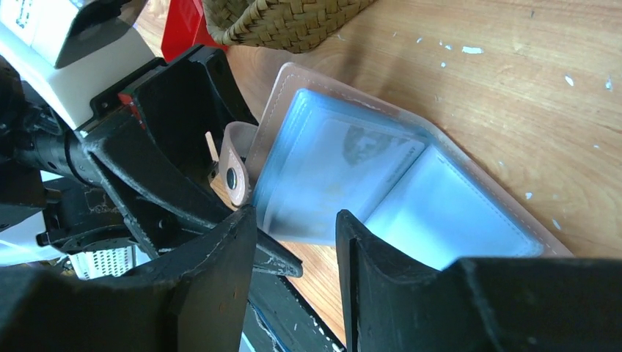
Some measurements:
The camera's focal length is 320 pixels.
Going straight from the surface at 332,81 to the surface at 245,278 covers 0.09 metres.
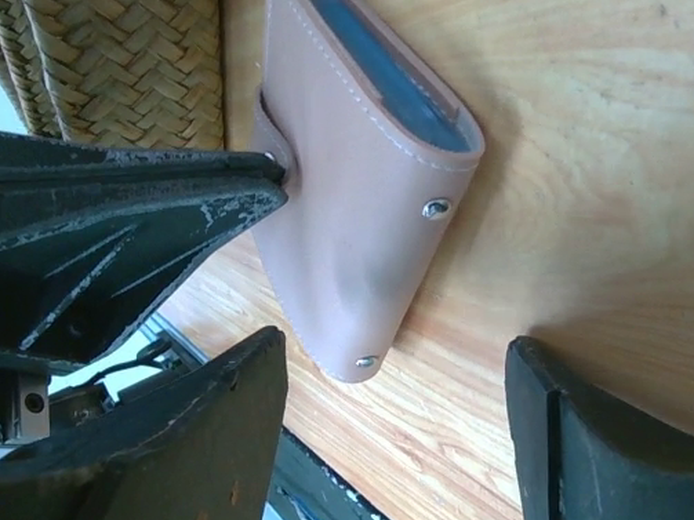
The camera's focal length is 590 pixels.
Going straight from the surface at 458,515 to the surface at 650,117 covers 0.17 metres.
